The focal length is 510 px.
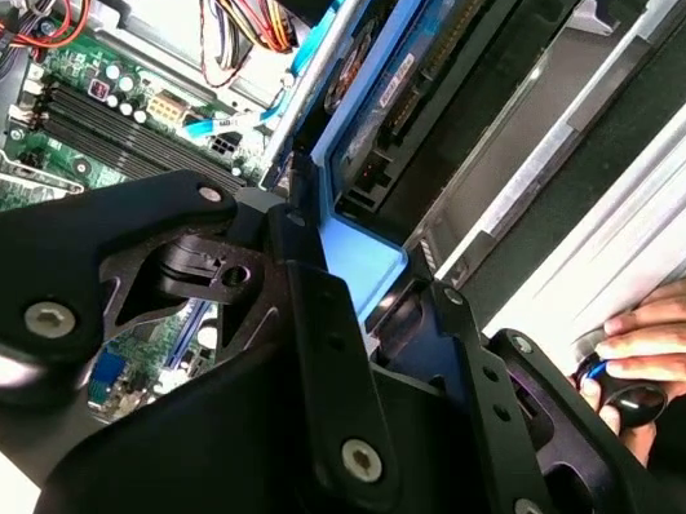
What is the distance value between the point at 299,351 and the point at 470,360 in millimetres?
37

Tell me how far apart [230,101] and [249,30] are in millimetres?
80

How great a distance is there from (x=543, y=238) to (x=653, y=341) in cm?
25.1

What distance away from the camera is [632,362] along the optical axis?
1.247ft

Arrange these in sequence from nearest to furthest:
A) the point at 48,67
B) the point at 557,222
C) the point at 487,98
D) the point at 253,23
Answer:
the point at 487,98, the point at 557,222, the point at 253,23, the point at 48,67

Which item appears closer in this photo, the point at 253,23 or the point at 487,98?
the point at 487,98

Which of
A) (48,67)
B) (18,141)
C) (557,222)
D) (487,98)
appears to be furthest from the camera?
(18,141)

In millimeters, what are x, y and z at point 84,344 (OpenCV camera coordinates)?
(-32, 11, 63)

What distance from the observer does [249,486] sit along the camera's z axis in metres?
0.062

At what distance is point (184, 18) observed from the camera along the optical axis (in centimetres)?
29.7

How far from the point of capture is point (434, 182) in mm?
137

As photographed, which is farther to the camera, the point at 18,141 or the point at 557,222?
the point at 18,141

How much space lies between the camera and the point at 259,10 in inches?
9.64

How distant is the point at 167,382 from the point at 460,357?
0.375 m

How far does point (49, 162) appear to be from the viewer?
32.9 centimetres

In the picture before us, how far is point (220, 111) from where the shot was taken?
0.313 metres

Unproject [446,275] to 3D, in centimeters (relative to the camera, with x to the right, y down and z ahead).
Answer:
(3.9, 0.7, 19.3)

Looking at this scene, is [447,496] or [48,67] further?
[48,67]

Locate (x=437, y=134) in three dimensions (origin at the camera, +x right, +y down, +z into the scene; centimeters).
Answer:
(2.4, -3.2, 13.2)

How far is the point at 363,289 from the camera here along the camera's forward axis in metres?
0.140

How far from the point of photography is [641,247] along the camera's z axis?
1.243 feet

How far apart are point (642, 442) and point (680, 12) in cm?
36.0
